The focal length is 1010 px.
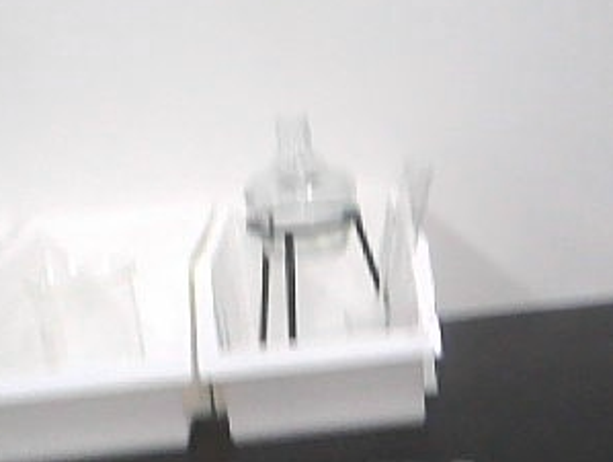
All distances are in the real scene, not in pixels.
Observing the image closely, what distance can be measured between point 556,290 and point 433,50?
232 mm

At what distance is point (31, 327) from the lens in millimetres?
721

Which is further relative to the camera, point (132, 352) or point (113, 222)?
point (113, 222)

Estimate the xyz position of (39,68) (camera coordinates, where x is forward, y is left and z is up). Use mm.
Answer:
(824, 212, 129)

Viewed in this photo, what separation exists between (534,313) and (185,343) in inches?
13.24

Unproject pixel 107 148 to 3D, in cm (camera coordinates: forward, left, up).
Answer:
(84.0, 16.3, 6.7)

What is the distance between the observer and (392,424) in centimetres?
65.9

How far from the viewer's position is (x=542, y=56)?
2.696 feet

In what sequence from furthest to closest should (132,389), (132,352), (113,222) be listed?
(113,222) → (132,352) → (132,389)

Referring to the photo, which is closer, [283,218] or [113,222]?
[283,218]

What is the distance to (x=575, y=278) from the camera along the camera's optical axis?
2.834 ft

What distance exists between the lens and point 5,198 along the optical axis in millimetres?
848

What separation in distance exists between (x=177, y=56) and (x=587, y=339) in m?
0.39

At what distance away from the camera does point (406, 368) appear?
645 millimetres

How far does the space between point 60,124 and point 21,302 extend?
172 mm

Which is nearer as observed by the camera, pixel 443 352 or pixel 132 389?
pixel 132 389

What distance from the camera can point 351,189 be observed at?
0.70m

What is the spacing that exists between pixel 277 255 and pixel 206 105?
19.9cm

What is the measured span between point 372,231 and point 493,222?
0.360ft

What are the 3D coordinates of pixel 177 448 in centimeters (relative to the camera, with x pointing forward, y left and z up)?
(66.3, 8.5, -14.3)

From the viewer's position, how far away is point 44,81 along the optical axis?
827mm

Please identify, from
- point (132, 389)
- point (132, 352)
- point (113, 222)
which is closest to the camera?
point (132, 389)

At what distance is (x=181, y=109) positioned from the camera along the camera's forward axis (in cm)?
83.2
